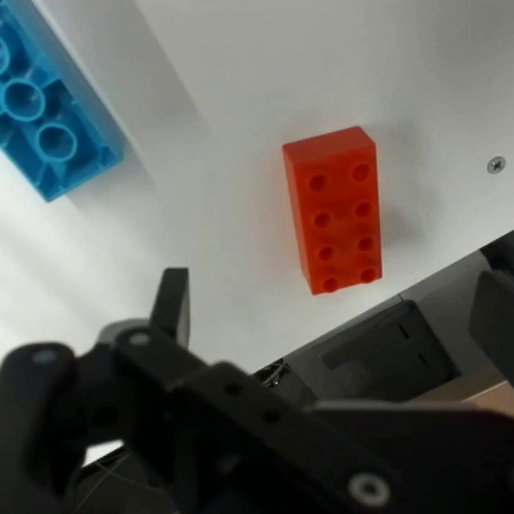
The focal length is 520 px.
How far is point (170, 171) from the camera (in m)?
0.213
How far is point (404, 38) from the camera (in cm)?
19.5
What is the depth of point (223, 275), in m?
0.242
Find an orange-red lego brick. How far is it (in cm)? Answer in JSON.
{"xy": [331, 159], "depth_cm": 19.2}
